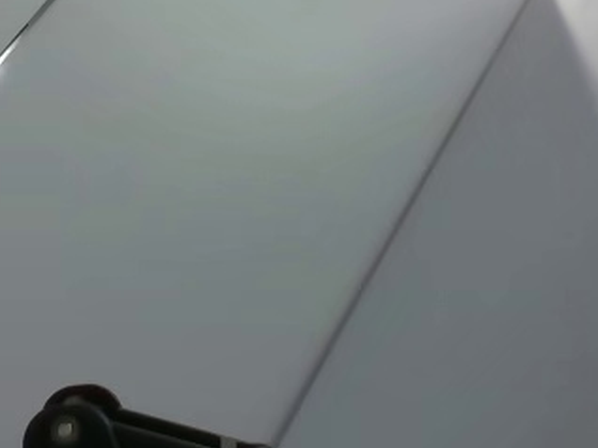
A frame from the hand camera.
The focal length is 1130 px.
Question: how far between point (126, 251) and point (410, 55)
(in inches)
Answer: Looks like 13.3 in.

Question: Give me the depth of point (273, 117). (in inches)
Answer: Looks like 36.8 in.

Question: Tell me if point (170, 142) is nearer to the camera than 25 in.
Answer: No.

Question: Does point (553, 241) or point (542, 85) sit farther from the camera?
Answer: Point (542, 85) is the farther one.

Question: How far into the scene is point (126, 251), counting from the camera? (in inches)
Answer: Point (126, 251) sits about 33.3 in away.

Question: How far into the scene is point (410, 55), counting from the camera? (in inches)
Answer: Maybe 40.5 in.

